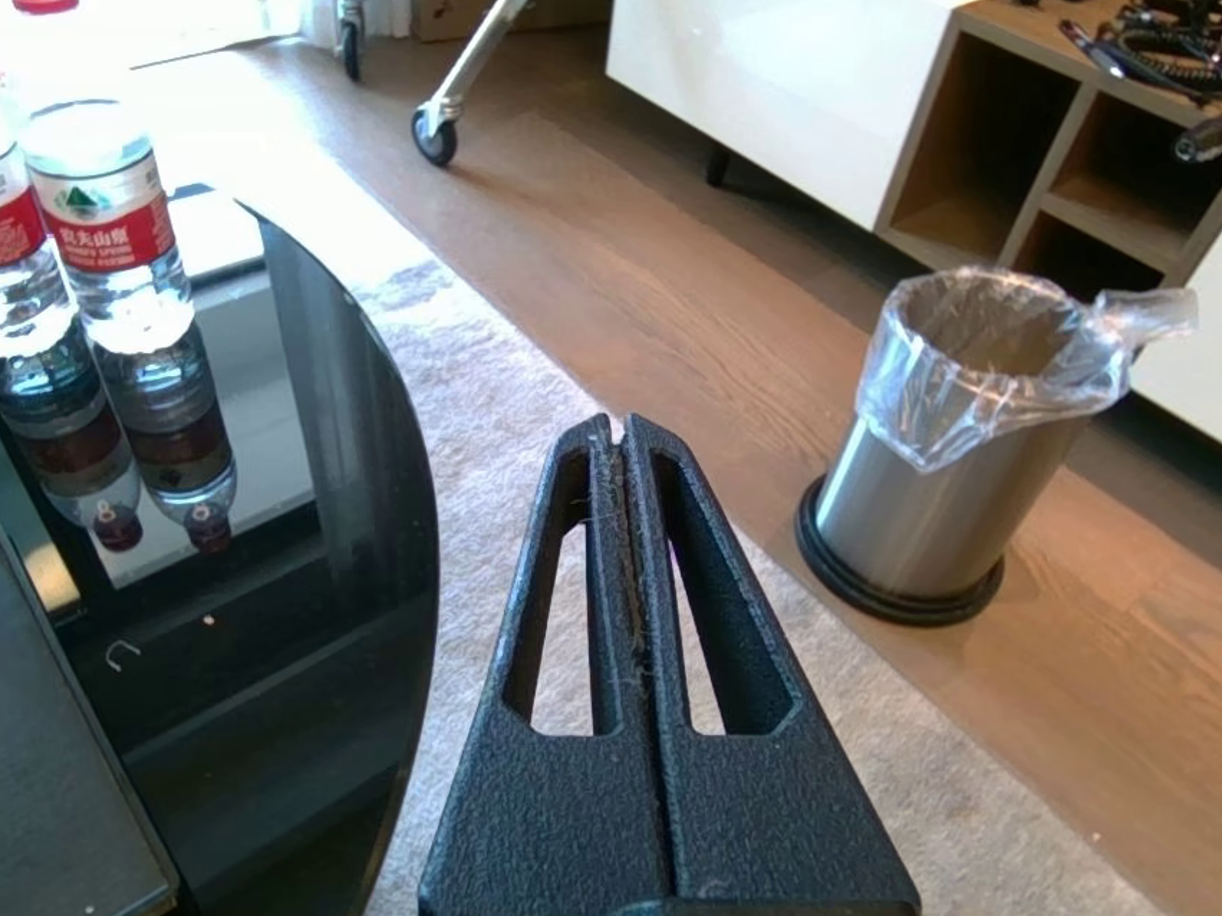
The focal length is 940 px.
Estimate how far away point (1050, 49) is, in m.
1.031
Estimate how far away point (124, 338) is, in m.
0.531
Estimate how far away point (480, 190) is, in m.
1.577
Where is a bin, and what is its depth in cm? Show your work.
Location: (928, 481)
Edge pixels: (834, 591), (1058, 287)
Size in pixels = √((1058 - 834)² + (591 - 287)²) = 378 px
Real size ≈ 37.3 cm
Depth = focal length × real size / size in pixels = 940 × 37.3 / 378 = 92.8 cm
